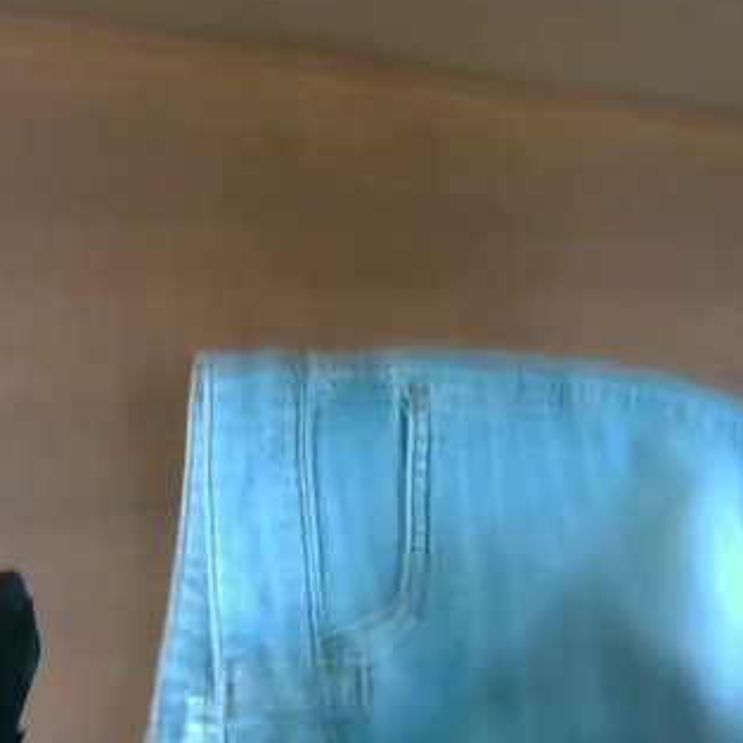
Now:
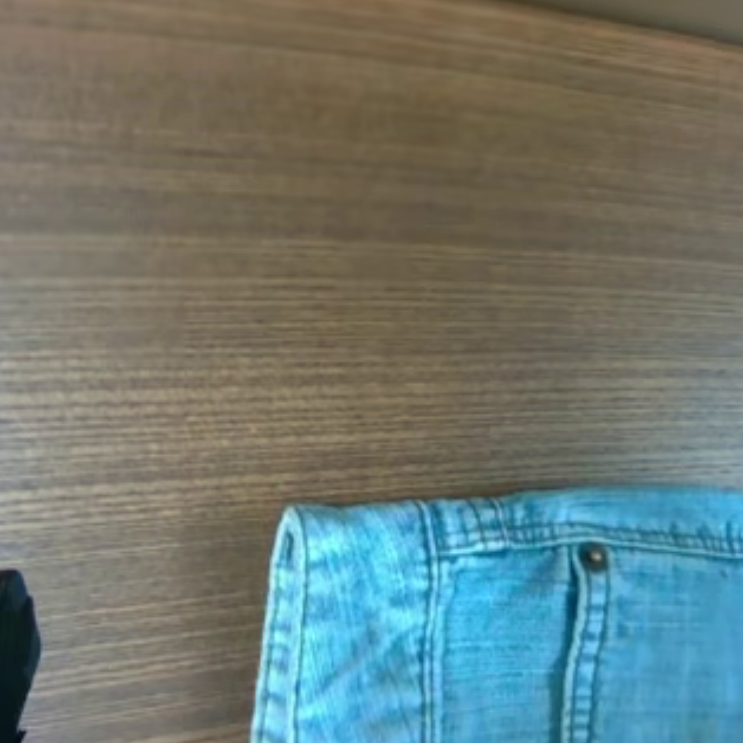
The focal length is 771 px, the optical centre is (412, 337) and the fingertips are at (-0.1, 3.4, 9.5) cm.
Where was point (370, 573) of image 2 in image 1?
[256, 403]
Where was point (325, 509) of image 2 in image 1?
[224, 353]
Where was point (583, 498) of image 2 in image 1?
[410, 352]
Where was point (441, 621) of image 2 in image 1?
[309, 436]
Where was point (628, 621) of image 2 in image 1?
[449, 437]
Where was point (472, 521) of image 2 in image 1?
[328, 363]
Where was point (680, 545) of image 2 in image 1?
[485, 388]
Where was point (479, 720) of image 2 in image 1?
[344, 507]
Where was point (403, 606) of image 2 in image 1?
[281, 426]
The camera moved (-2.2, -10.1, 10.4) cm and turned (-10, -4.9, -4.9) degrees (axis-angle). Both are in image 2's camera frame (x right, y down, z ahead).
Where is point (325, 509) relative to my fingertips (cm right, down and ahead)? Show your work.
In image 1: (224, 353)
Lens distortion: small
With the camera's turn undone = (224, 353) rotated by (10, 4.9, 4.9) degrees = (296, 205)
Disparity in y = 205 - 509 = -304 px
Pixels from centre = 205 - 337 = -132 px
Depth = (focal length * move down - pixels from centre * move ahead) / disparity = (771 * (-10.1) - (-132) * 10.4) / (-304) = (-7787.1 - (-1372.8)) / (-304) = -6414.3 / (-304) = 21.1 cm
Right of the camera = (x - centre x) * depth / focal length = (325 - 412) * 21.1 / 771 = -2.4 cm
Down from the camera = (y - centre y) * depth / focal length = (509 - 337) * 21.1 / 771 = 4.7 cm
Offset = (right, down, depth) - fingertips = (-2.4, 4.7, 21.1) - (-0.1, 3.4, 9.5) = (-2.3, 1.3, 11.6) cm
Between the fingers? no
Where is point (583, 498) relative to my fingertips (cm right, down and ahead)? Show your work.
In image 1: (410, 352)
Lens distortion: small
With the camera's turn undone = (410, 352) rotated by (10, 4.9, 4.9) degrees = (481, 219)
Disparity in y = 219 - 498 = -279 px
Pixels from centre = 219 - 337 = -118 px
Depth = (focal length * move down - pixels from centre * move ahead) / disparity = (771 * (-10.1) - (-118) * 10.4) / (-279) = (-7787.1 - (-1227.2)) / (-279) = -6559.9 / (-279) = 23.5 cm
Right of the camera = (x - centre x) * depth / focal length = (583 - 412) * 23.5 / 771 = 5.2 cm
Down from the camera = (y - centre y) * depth / focal length = (498 - 337) * 23.5 / 771 = 4.9 cm
Offset = (right, down, depth) - fingertips = (5.2, 4.9, 23.5) - (-0.1, 3.4, 9.5) = (5.3, 1.5, 14.0) cm
Between the fingers? no
